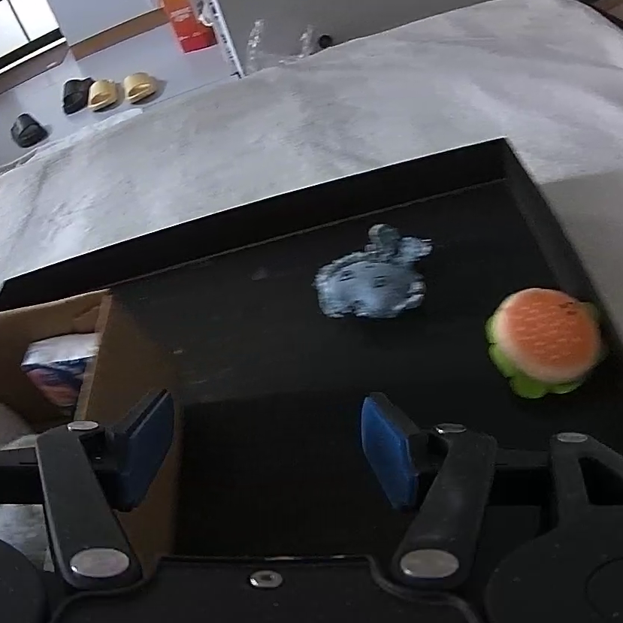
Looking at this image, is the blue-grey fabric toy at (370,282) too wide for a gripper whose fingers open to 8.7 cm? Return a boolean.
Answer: false
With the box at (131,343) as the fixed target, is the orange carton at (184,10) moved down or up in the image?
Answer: down
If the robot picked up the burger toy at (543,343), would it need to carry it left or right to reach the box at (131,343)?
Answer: left
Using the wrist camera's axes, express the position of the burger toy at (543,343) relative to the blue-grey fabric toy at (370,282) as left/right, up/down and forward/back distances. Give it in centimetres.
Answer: right: 7.0, down: 2.6 and back: 7.3
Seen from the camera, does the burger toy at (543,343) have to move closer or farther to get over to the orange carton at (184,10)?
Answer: farther
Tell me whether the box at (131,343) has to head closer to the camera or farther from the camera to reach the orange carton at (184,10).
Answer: farther
